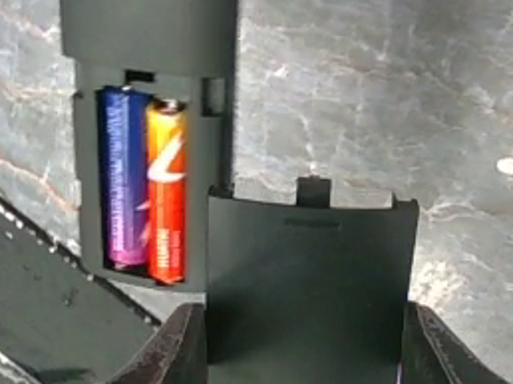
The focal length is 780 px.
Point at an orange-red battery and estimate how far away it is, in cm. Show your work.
Pixel: (168, 122)
Opposite edges: (167, 100), (167, 281)
Size in pixels = 281 − 100 = 181 px
Actual size ≈ 4.3 cm
Depth = focal length × actual size / size in pixels = 780 × 4.3 / 181 = 18.5 cm
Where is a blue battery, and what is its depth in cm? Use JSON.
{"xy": [124, 104], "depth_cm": 17.1}
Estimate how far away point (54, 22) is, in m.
0.33
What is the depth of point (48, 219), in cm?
35.3
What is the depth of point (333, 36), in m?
0.31
